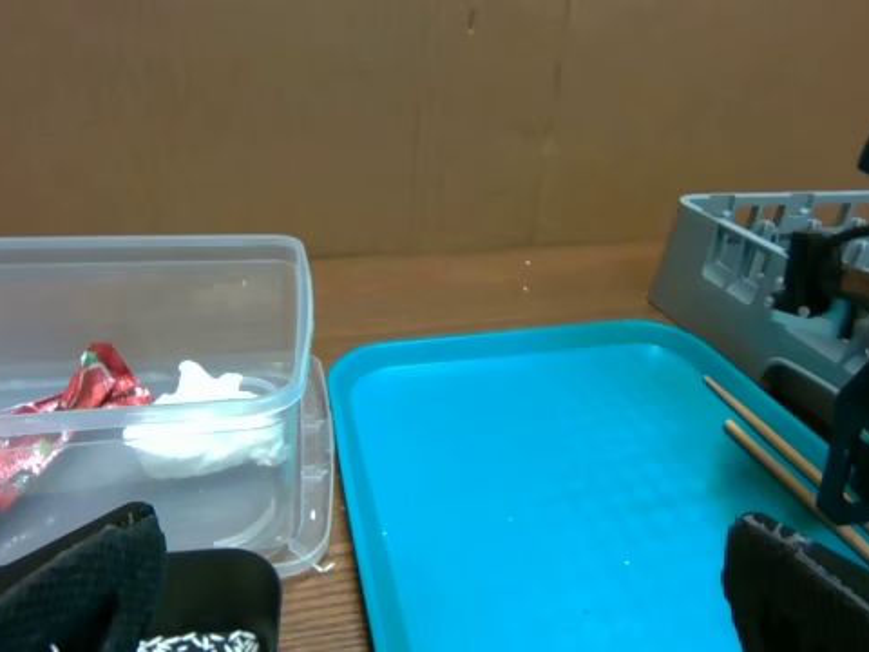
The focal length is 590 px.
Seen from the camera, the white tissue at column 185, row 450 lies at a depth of 244 mm.
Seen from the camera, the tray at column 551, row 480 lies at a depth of 351 mm.
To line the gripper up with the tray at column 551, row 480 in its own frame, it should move 62 mm right and 164 mm down.
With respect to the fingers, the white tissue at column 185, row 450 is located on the left.
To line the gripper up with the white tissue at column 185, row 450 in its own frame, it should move 109 mm left and 81 mm down.
